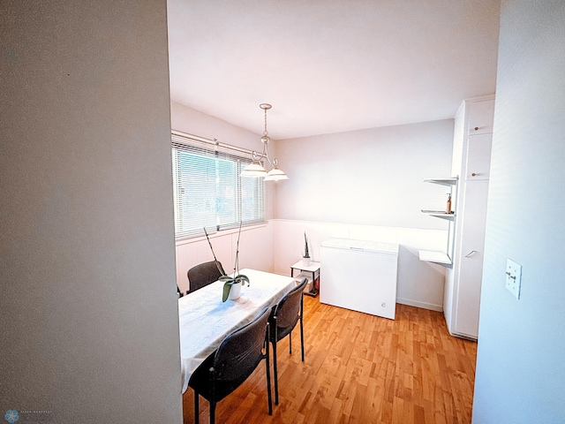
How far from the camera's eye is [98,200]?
0.56m

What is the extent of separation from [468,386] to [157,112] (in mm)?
2701

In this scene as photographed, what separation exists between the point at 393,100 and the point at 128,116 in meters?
2.35

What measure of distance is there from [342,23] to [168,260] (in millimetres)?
1448

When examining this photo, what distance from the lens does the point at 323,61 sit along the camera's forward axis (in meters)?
1.55

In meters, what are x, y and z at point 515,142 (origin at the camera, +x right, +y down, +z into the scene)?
(0.90, -0.27, 0.87)

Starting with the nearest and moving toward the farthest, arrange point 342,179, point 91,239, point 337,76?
point 91,239 → point 337,76 → point 342,179

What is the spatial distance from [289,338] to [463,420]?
55.2 inches

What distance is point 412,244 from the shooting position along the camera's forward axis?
2.98 m

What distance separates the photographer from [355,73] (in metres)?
1.71

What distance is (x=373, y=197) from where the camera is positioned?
10.5 feet

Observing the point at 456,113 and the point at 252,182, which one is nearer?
the point at 456,113

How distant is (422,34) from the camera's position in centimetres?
129

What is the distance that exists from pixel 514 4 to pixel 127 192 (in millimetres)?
1543

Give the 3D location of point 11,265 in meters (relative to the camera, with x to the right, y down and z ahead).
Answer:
(-0.52, 0.10, 0.43)

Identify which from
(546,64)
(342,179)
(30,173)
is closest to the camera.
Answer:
(30,173)

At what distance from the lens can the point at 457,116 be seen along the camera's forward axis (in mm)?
2508

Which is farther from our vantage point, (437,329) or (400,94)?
(437,329)

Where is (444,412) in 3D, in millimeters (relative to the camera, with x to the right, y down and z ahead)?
(1117, 1379, 1543)

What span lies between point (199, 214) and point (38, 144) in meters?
2.25

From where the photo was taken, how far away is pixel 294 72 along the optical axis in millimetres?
1708

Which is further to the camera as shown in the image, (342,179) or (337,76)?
(342,179)

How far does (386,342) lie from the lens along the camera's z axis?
2.30m
